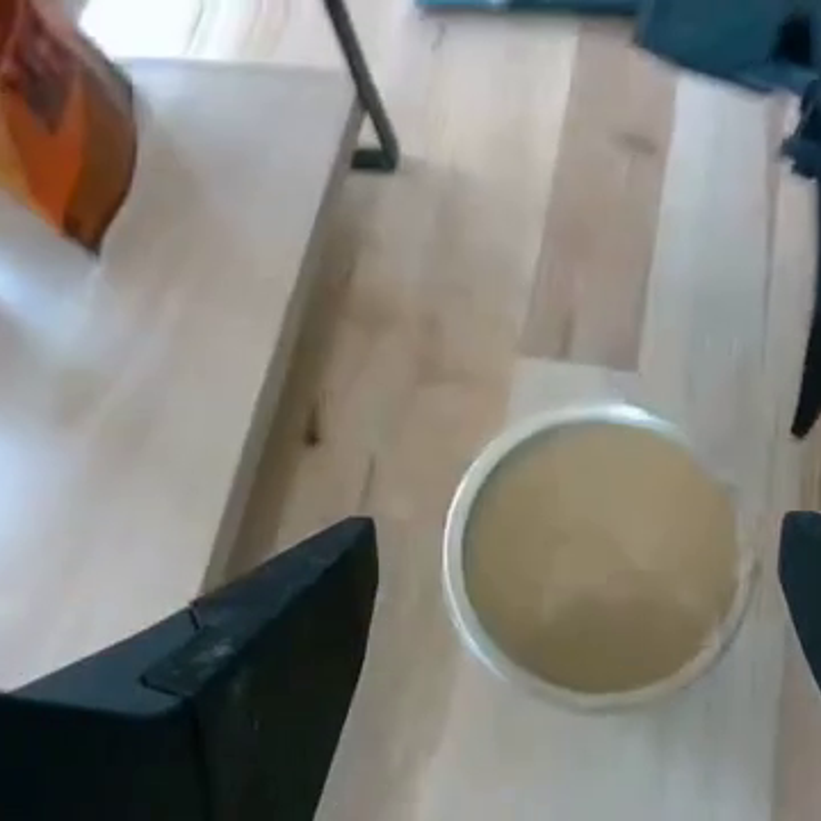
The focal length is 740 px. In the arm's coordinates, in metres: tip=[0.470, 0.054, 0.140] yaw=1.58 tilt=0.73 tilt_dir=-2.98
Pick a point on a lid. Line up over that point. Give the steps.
Lid: at (600, 573)
Spot straight below the gripper: (580, 582)
Gap right in the image ≈ 0.004 m
Gap up in the image ≈ 0.001 m
Image right, in the arm's axes = (cos(yaw), sin(yaw)) = (cos(1.58), sin(1.58)) = (-0.009, 1.000)
Image up, in the arm's axes = (-sin(yaw), cos(yaw)) = (-1.000, -0.009)
Move = gap right * image right + gap up * image up = 0.004 * (-0.009, 1.000) + 0.001 * (-1.000, -0.009) = (-0.001, 0.004) m
Target = tip + move = (0.470, 0.054) + (-0.001, 0.004) = (0.469, 0.058) m
Distance to move = sqrt((-0.001)^2 + 0.004^2) = 0.004 m
Already lined up (within 0.02 m)? 0.004 < 0.02, so yes
